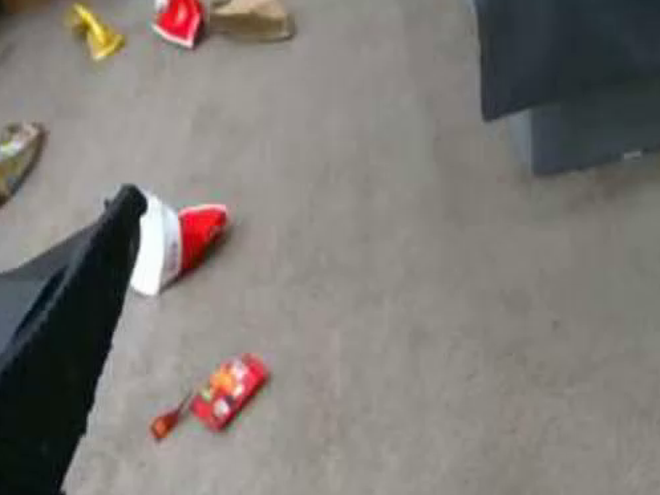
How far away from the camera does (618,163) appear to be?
0.77 m

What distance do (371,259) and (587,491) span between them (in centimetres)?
33.6

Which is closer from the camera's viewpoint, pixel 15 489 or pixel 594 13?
pixel 15 489

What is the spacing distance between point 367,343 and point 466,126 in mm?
341

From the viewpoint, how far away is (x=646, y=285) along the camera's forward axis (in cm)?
63.2

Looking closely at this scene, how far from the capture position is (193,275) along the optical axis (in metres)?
0.84

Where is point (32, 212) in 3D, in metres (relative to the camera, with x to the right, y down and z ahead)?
(-0.472, -0.042, 1.058)

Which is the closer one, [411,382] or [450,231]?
[411,382]

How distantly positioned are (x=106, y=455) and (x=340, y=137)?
47.7 centimetres

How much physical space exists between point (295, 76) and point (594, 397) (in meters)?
0.73

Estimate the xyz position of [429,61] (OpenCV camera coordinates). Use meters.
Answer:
(0.166, -0.233, 1.065)

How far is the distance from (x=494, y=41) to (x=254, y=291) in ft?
1.17

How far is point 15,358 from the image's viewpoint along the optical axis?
8.1 centimetres

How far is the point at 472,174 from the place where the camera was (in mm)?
830

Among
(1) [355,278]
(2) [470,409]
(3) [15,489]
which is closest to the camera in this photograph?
(3) [15,489]

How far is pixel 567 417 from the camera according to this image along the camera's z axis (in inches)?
22.04

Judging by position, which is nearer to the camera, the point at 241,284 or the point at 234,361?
the point at 234,361

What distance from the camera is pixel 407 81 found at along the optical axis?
1.04m

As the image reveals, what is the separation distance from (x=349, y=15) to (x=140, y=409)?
77.3cm

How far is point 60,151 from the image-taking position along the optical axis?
3.872 ft

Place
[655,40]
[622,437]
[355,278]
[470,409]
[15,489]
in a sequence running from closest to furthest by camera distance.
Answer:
[15,489] < [622,437] < [470,409] < [655,40] < [355,278]

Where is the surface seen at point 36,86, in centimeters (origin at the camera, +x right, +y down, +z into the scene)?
(-62.4, -25.8, 141.1)

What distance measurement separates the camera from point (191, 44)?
1.34 meters
